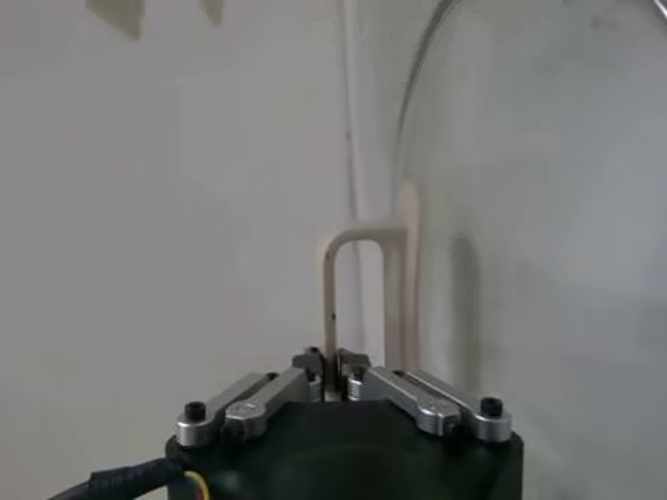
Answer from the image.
[INFO] distance pixel (503, 137) to pixel (3, 173) (centimetres): 60.1
[INFO] depth to pixel (503, 137) (centimetres): 19.2
[INFO] nearer item, pixel (659, 279) vs pixel (237, 152): pixel (659, 279)
[INFO] pixel (94, 55) camera distance (centimetres): 53.7
[INFO] pixel (480, 223) distance from viewpoint (centimetres): 22.0
[INFO] depth at pixel (487, 309) (centimetres): 22.2
